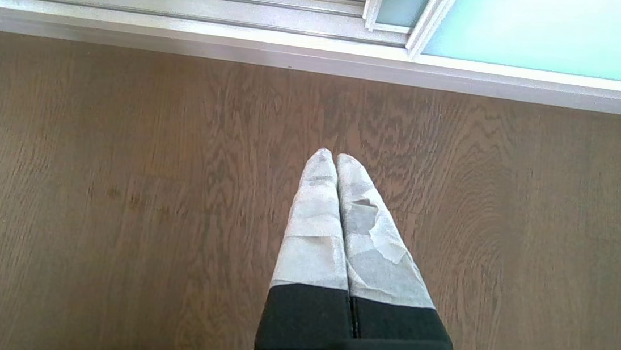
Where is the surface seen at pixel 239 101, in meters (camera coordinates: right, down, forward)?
(-0.128, -0.130, 0.649)

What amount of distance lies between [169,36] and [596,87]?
0.69 m

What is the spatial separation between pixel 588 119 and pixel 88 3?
35.47 inches

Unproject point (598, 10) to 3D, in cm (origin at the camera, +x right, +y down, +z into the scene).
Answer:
(32.2, -18.3, 41.4)

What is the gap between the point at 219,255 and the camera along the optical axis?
0.61 metres

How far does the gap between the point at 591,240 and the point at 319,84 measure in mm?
567

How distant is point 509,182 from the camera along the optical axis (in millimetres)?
659

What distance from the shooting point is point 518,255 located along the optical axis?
648 millimetres

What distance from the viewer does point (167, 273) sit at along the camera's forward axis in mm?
606

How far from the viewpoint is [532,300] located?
642 millimetres

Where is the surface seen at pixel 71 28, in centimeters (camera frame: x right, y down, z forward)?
(-41.7, -25.4, 61.9)

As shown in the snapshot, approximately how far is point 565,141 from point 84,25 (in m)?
0.87

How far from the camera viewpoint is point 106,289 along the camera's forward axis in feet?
1.96

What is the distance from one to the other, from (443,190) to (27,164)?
738mm

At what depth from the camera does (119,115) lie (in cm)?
63.8

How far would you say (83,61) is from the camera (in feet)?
2.13

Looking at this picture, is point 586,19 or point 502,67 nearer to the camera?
point 586,19

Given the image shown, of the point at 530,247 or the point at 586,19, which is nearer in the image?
the point at 586,19

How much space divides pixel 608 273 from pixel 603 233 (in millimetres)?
70

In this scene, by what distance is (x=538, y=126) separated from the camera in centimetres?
67.1
